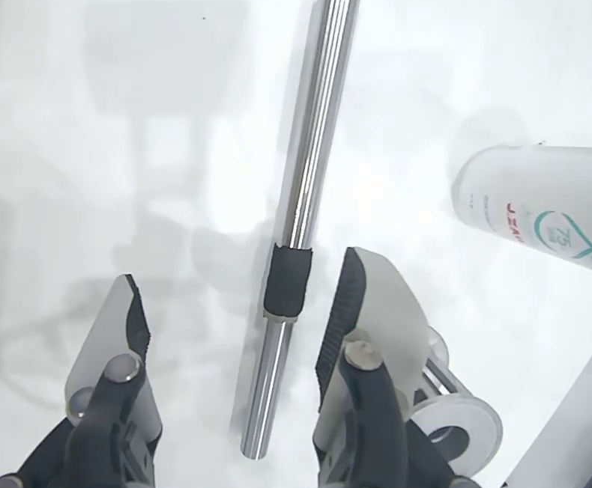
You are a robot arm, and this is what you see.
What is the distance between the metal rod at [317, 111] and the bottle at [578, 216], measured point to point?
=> 0.102 m
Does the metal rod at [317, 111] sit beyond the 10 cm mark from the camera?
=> Yes
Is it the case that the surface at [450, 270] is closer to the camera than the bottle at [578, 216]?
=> No
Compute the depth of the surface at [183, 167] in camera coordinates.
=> 0.162 m
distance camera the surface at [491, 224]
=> 0.169 m
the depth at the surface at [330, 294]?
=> 0.190 m
